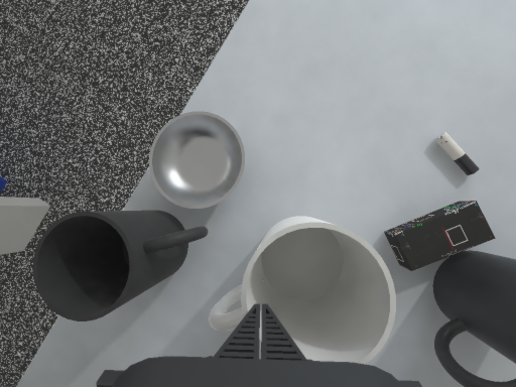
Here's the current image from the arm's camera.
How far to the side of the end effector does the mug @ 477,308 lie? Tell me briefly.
My estimate is 0.155 m to the right.
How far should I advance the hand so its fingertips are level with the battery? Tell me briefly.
About 0.112 m along the axis.
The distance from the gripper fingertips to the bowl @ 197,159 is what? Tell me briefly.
Estimated at 0.167 m.
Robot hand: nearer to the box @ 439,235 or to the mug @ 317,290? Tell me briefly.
The mug — that one's closer.
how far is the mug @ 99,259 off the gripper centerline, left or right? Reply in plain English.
0.147 m to the left to line up with the mug @ 99,259.
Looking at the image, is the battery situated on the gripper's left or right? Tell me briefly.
Right, as far as I can tell.
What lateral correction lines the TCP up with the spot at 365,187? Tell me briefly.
Best guess: 0.100 m to the right.
